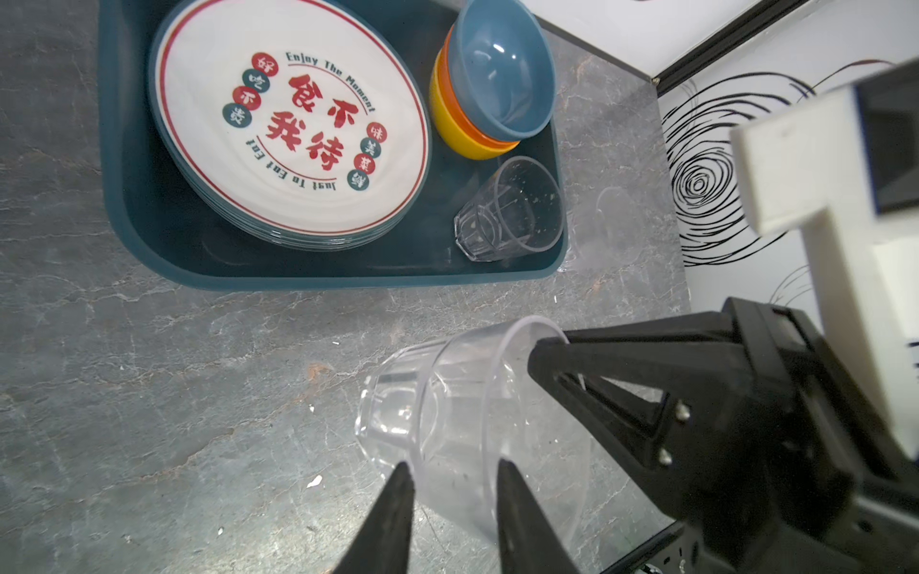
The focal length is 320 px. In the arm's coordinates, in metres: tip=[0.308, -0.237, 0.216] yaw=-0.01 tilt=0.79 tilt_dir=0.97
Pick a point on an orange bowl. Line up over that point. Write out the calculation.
Orange bowl: pixel (442, 70)
Going straight down, the gripper lands at: (330, 394)
Error right in the picture ~ 0.067 m
Error up in the picture ~ 0.266 m
Picture right, in the arm's axes = (cos(yaw), sin(yaw)) = (cos(-0.01), sin(-0.01)) = (1.000, -0.010)
Picture up, in the arm's axes = (-sin(yaw), cos(yaw)) = (0.010, 1.000)
Move = error right * picture right + error up * picture up = 0.067 * (1.000, -0.010) + 0.266 * (0.010, 1.000) = (0.070, 0.265) m
Target = tip + move = (0.308, -0.237) + (0.070, 0.265) = (0.378, 0.028) m
Length of the move = sqrt(0.070**2 + 0.265**2) = 0.274 m
Lined up to begin with (within 0.02 m)? 0.274 >= 0.02, so no
